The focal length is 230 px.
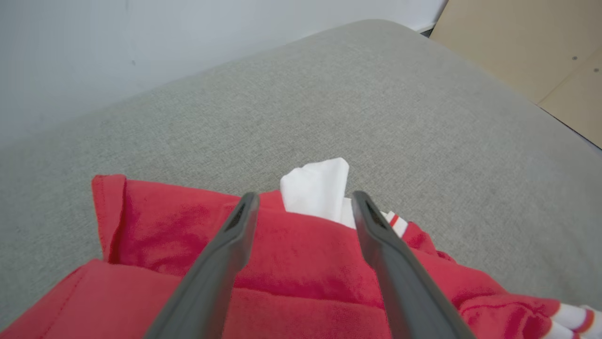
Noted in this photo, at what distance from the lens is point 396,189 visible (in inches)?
7.55

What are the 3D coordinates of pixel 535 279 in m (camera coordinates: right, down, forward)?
(0.188, 0.093, 0.172)

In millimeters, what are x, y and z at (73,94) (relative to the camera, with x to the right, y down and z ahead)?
(-387, -116, 377)

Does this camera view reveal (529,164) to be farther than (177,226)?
Yes

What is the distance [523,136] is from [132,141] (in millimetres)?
450

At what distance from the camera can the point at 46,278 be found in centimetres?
12.8

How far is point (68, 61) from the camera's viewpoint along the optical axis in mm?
342

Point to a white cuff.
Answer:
(320, 189)

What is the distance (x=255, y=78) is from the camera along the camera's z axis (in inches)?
10.65

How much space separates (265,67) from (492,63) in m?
1.158

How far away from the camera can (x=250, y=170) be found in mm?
187

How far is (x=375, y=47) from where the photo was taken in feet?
1.201

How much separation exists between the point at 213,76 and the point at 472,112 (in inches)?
13.08

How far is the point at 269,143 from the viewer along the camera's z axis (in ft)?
0.673

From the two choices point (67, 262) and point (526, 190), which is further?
point (526, 190)

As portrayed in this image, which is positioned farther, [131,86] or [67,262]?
[131,86]

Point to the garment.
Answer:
[291, 254]

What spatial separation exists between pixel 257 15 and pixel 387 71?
343 mm

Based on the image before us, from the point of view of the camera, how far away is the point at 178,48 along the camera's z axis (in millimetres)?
444
